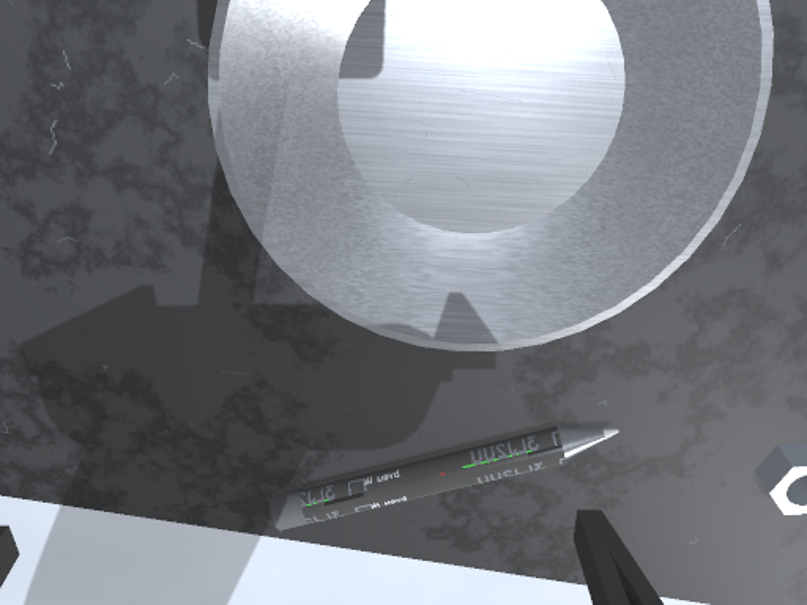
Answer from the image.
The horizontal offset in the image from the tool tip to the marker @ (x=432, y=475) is 0.032 meters right.
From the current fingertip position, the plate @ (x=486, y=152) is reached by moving 0.047 meters right, 0.024 meters up and 0.136 meters forward.
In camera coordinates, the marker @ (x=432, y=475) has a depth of 0.276 meters.
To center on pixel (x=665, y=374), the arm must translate right.
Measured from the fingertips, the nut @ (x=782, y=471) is 0.234 meters away.
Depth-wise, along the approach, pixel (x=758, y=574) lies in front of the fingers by 0.137 meters.
